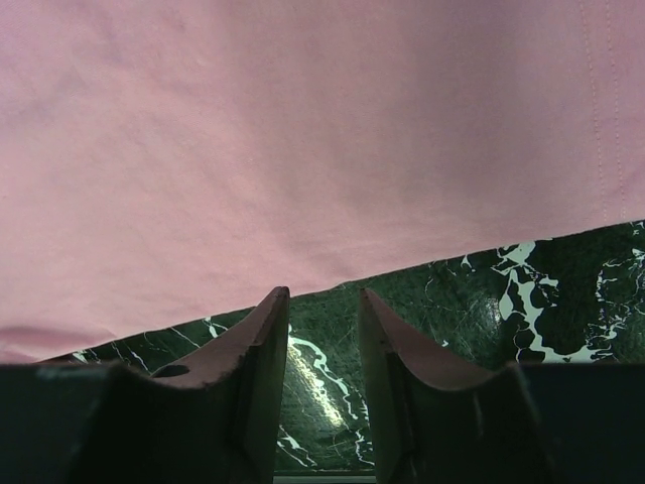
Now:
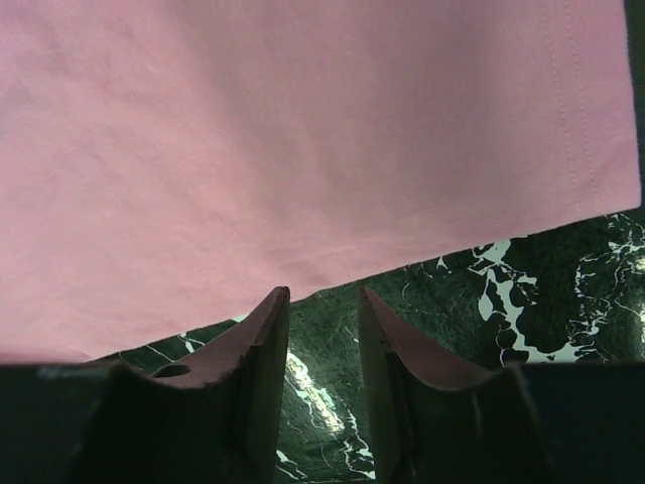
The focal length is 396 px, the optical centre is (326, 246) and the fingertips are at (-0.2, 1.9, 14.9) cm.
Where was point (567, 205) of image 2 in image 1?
[595, 211]
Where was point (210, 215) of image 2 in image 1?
[244, 204]
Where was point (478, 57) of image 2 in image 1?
[516, 63]
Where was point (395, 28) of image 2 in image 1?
[439, 33]
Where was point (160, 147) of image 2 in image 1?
[202, 136]
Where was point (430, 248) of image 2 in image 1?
[456, 246]
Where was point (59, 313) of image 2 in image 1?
[90, 291]
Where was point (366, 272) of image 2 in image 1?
[391, 267]
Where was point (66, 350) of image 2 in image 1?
[93, 328]
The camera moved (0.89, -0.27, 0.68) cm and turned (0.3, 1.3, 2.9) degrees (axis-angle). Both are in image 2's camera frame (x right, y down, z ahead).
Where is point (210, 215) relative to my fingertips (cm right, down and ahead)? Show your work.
Match in image 1: (244, 204)
Lens distortion: small
With the camera's turn undone = (244, 204) rotated by (-0.3, -1.3, -2.9) degrees = (233, 210)
Parallax in x = 233 - 210 = 23 px
Pixels from centre = 233 - 326 = -93 px
Depth = (focal length * move right - pixels from centre * move ahead) / parallax = (396 * 0.89 - (-93) * 0.68) / 23 = (352.44 - (-63.24)) / 23 = 415.68 / 23 = 18.1 cm
Right of the camera = (x - centre x) * depth / focal length = (210 - 326) * 18.1 / 396 = -5.3 cm
Down from the camera = (y - centre y) * depth / focal length = (215 - 246) * 18.1 / 396 = -1.4 cm
Offset = (right, down, depth) - fingertips = (-5.3, -1.4, 18.1) - (-0.2, 1.9, 14.9) = (-5.1, -3.3, 3.2) cm
Would closing now pinch that exact spot? no
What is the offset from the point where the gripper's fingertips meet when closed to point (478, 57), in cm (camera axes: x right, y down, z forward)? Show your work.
Match in image 1: (516, 63)
Lens distortion: small
With the camera's turn undone = (516, 63) rotated by (-0.3, -1.3, -2.9) degrees = (495, 58)
Parallax in x = 495 - 478 = 17 px
Pixels from centre = 495 - 326 = 169 px
Depth = (focal length * move right - pixels from centre * move ahead) / parallax = (396 * 0.89 - 169 * 0.68) / 17 = (352.44 - 114.92) / 17 = 237.52 / 17 = 14.0 cm
Right of the camera = (x - centre x) * depth / focal length = (478 - 326) * 14.0 / 396 = 5.4 cm
Down from the camera = (y - centre y) * depth / focal length = (57 - 246) * 14.0 / 396 = -6.7 cm
Offset = (right, down, depth) - fingertips = (5.4, -6.7, 14.0) - (-0.2, 1.9, 14.9) = (5.6, -8.6, -0.9) cm
Would closing now pinch that exact spot? no
